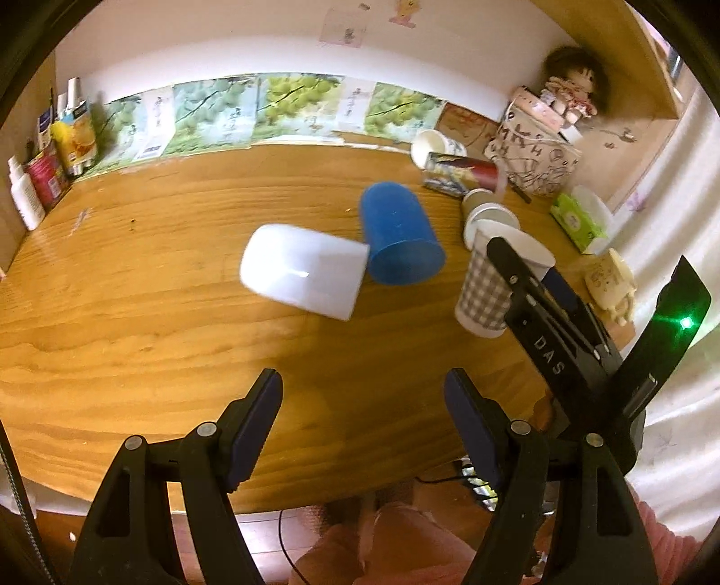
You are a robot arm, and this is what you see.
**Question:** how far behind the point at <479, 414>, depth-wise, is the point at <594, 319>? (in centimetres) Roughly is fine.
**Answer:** Approx. 7 centimetres.

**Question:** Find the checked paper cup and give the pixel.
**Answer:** <486, 293>

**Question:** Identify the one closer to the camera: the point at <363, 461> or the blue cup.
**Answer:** The point at <363, 461>.

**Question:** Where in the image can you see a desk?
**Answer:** <135, 324>

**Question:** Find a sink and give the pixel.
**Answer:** No sink visible.

